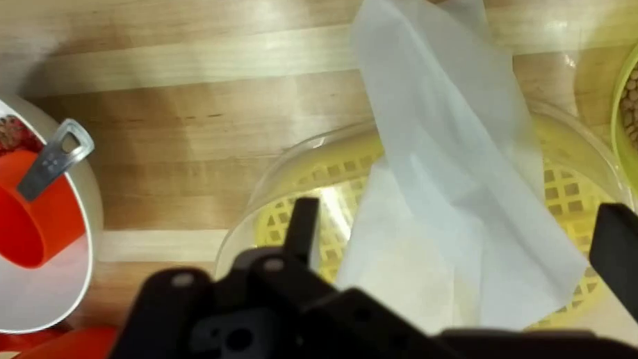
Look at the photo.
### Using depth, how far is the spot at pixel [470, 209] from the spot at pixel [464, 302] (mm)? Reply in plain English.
The distance is about 65 mm.

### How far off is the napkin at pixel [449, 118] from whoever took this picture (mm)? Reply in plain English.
It's about 220 mm away.

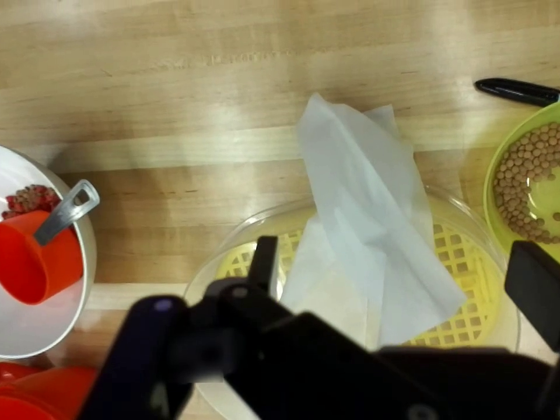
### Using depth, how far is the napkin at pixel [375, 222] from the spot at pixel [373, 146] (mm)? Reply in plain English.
The distance is about 55 mm.

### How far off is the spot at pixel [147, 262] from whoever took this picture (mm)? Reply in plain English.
It's about 407 mm away.

